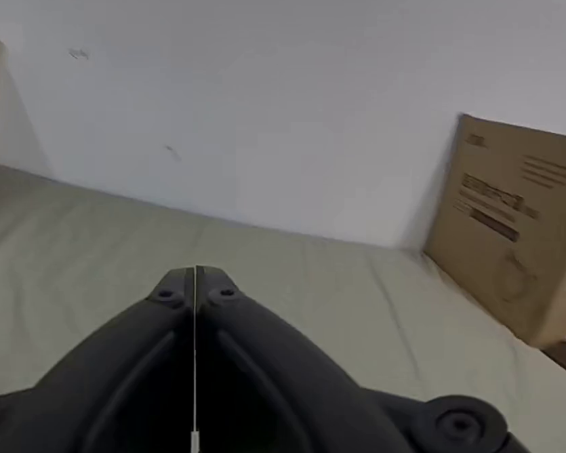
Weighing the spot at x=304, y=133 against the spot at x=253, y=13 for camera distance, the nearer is the spot at x=253, y=13.
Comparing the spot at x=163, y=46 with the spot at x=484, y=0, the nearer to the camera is the spot at x=163, y=46.
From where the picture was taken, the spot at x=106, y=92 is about 97.3 cm away.
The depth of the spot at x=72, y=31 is 87.9 cm.
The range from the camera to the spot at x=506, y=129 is 105.4 cm.
